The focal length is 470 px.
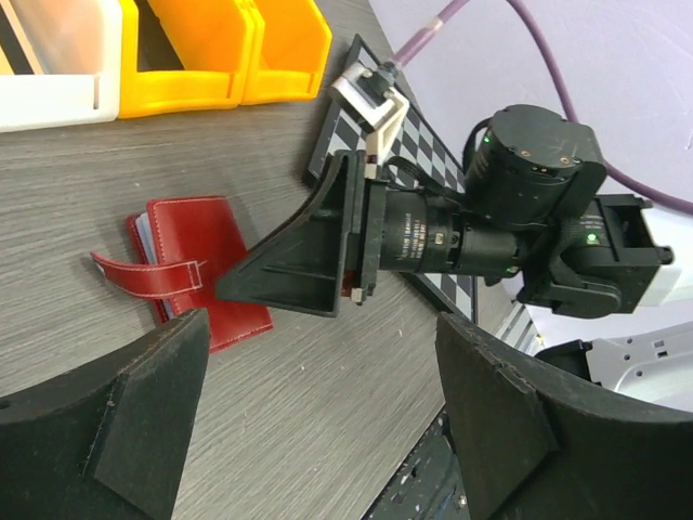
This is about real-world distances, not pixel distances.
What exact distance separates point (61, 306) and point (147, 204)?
0.079 m

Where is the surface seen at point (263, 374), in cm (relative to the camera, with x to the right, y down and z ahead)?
(-6.3, 8.6, 34.9)

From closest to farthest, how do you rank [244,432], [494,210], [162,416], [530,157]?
[162,416] → [530,157] → [494,210] → [244,432]

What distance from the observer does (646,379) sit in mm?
441

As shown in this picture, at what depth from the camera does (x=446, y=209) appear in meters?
0.313

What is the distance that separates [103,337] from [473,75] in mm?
703

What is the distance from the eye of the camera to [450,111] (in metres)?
0.801

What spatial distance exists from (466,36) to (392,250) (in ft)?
1.966

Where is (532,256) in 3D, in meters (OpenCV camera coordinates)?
(0.123, -0.002, 0.314)

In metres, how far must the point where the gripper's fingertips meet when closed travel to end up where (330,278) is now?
0.137

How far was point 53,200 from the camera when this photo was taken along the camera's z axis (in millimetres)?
274

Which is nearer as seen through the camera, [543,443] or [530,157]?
[543,443]

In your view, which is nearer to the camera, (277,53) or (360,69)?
(360,69)

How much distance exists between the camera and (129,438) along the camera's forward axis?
0.088m

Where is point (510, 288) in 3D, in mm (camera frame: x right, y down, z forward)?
(277, 49, 802)

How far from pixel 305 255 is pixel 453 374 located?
172 millimetres

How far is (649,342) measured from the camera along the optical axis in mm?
451

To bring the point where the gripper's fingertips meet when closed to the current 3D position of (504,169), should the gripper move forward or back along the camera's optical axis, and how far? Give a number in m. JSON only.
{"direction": "forward", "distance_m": 0.113}

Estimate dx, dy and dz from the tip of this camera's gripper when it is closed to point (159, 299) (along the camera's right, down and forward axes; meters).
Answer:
(-0.109, 0.006, 0.142)

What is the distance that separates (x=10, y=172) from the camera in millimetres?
260

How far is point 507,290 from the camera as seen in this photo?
802mm

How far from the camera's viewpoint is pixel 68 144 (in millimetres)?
294

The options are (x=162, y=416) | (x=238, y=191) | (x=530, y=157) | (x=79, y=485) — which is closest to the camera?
(x=79, y=485)

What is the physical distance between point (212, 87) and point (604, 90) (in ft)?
1.944

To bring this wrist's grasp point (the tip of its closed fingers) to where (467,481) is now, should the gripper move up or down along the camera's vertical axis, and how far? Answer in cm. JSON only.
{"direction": "down", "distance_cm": 3.6}

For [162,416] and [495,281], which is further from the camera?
[495,281]

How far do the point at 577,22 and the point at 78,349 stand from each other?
29.80 inches
